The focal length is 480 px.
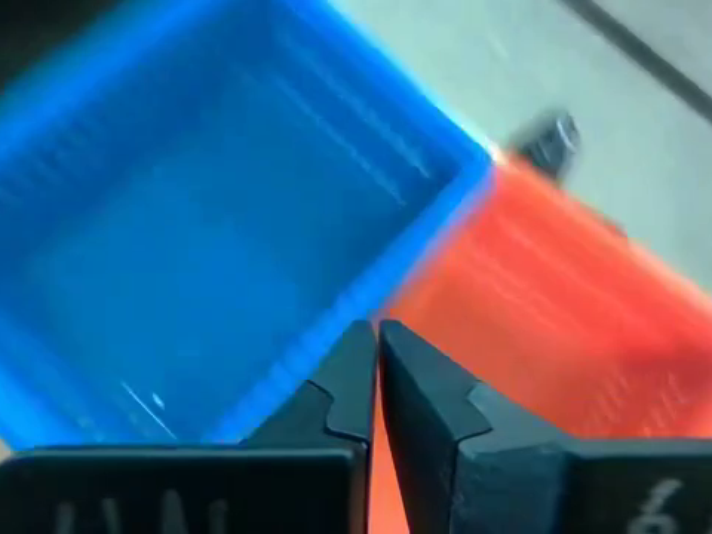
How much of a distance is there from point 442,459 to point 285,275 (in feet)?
0.60

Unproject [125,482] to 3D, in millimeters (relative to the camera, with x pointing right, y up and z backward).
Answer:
(-17, -16, -34)

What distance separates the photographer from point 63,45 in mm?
258

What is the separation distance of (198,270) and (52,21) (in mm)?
165

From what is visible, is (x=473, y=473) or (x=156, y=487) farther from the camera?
(x=473, y=473)

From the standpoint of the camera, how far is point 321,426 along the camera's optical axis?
2.43 inches

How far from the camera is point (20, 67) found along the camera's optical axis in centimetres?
25.1

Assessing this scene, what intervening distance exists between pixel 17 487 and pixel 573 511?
0.04 m

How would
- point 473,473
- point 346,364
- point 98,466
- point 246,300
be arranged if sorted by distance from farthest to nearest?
point 246,300 > point 346,364 > point 473,473 > point 98,466

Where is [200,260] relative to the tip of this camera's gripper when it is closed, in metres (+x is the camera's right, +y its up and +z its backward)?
(-0.084, 0.022, -0.128)

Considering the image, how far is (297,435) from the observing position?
2.35 inches

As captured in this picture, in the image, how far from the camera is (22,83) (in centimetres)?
25.0

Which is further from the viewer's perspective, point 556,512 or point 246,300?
point 246,300

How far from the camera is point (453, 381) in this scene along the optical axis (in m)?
0.08

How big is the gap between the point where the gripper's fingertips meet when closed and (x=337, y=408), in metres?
0.04

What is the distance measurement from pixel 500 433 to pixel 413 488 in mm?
27

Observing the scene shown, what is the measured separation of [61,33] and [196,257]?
0.15 meters

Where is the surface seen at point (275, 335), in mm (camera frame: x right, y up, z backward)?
(-40, -34, -236)

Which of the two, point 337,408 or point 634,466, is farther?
point 337,408

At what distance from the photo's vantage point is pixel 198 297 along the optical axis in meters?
0.23

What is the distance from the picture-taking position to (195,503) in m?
0.04

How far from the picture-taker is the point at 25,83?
250 millimetres

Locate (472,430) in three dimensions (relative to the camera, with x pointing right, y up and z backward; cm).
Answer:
(1.5, -2.1, -6.2)

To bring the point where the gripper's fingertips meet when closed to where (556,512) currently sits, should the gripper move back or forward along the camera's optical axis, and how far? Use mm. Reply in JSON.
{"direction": "back", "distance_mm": 69}

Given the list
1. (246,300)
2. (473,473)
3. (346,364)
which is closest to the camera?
(473,473)

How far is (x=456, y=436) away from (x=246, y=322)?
0.609 feet
